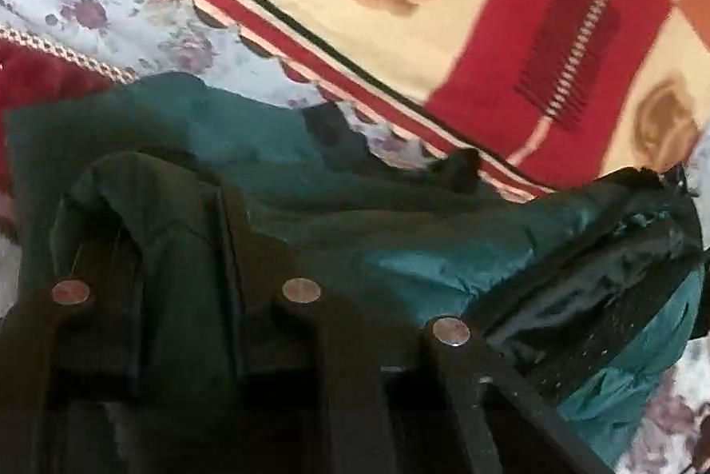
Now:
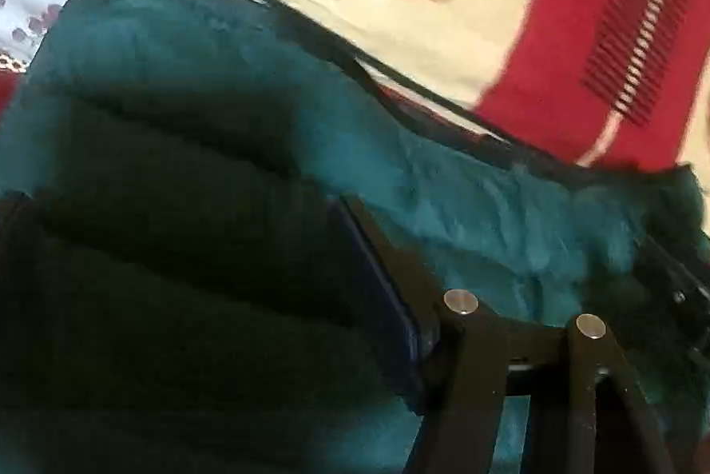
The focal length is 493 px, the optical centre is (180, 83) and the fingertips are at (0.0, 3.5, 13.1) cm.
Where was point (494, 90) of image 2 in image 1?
[441, 91]
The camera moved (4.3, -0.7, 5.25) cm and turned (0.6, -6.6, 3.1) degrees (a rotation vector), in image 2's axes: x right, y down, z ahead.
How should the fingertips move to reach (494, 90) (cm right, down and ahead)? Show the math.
In image 1: (441, 91)
Lens distortion: too large to triangulate
Depth ≈ 26.8 cm
Right of the camera ≈ 20.0 cm
Down from the camera ≈ 0.4 cm
Offset = (right, down, depth) - fingertips = (20.0, 0.4, 26.8) - (0.0, 3.5, 13.1) = (20.0, -3.1, 13.7) cm
Would the fingertips close on that exact spot? no
